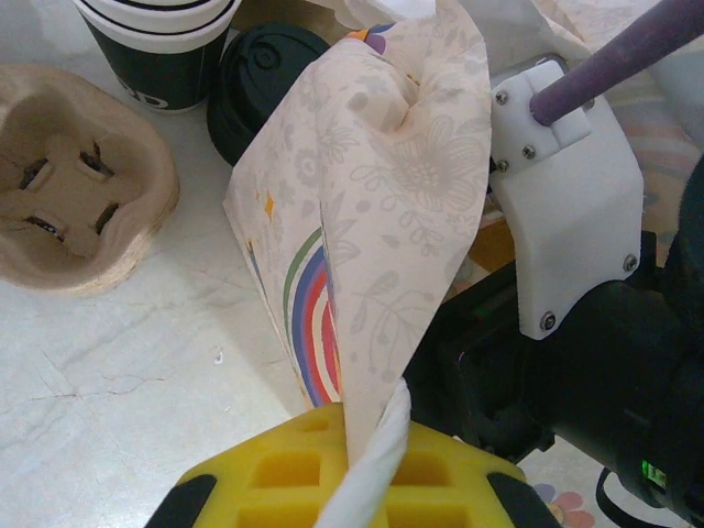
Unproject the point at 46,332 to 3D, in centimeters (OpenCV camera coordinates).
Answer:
(-18.5, 4.2, 26.5)

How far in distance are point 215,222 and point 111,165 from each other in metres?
0.07

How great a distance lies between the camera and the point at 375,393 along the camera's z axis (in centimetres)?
7.5

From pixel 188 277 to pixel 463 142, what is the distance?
0.793ft

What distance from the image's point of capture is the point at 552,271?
0.12 metres

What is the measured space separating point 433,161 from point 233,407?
0.823 feet

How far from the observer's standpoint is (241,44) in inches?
9.98

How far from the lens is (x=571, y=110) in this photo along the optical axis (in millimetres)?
104

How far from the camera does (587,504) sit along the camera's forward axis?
0.38 metres

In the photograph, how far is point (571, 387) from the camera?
0.412ft

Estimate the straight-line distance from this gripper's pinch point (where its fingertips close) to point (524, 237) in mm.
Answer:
71

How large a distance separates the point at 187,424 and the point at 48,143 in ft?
0.63

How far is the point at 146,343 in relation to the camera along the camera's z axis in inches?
11.11

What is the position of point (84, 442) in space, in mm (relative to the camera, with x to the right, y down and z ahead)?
(-162, 110, 265)

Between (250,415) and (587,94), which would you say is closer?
(587,94)

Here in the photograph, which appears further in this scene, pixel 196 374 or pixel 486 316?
pixel 196 374

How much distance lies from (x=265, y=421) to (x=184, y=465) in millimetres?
58

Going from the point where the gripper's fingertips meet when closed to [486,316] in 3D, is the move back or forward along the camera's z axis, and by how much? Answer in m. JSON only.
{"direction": "forward", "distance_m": 0.042}

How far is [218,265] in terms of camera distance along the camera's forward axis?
0.991ft

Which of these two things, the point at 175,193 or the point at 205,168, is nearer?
the point at 175,193

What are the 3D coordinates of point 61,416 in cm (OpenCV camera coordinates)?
(-17.5, 9.3, 26.2)

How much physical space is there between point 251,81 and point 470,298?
18.9cm

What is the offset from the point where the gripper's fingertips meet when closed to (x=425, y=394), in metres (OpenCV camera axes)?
(0.026, 0.008, 0.053)

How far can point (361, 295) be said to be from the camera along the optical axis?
0.08 metres

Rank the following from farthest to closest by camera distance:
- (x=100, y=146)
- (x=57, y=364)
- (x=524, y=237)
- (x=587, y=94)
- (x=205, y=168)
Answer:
(x=205, y=168) > (x=57, y=364) > (x=100, y=146) > (x=524, y=237) > (x=587, y=94)

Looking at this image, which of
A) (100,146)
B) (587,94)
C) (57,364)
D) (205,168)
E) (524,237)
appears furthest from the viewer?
(205,168)

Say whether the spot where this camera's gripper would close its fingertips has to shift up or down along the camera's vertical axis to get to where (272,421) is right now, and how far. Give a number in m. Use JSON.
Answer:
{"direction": "down", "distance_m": 0.074}
